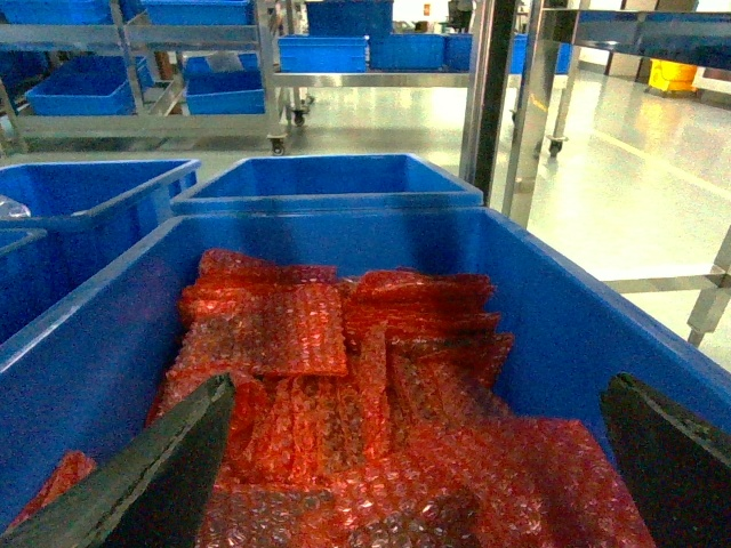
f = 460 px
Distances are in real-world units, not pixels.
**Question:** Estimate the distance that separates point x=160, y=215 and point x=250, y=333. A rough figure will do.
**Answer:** Around 16 inches.

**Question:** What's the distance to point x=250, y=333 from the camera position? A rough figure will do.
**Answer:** Around 15 inches.

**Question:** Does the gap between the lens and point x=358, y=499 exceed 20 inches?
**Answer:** No.

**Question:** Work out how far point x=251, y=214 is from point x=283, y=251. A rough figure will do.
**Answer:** Around 2 inches.

